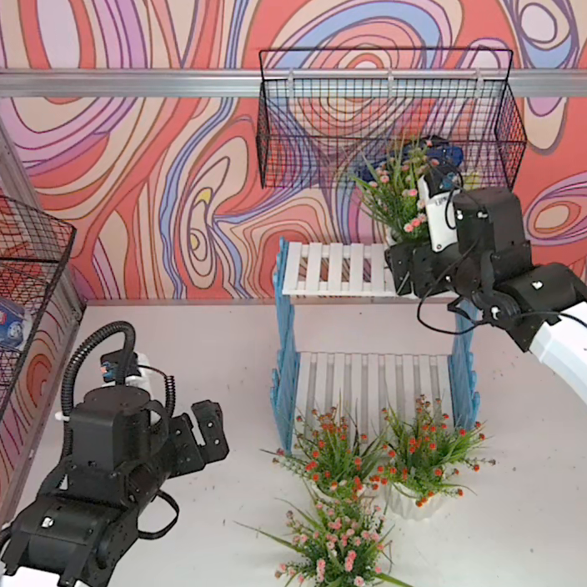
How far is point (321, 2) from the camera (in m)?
0.85
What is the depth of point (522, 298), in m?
0.58
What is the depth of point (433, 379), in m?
1.08
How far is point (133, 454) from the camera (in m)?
0.54
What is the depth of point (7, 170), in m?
1.00
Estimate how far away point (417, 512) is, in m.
0.91
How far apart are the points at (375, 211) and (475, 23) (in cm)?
33.6
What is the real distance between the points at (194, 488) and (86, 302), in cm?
51.7
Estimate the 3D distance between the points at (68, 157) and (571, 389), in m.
0.88
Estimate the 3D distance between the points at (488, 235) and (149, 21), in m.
0.61
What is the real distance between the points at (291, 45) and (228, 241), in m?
0.38
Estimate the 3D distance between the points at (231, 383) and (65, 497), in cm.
56.7
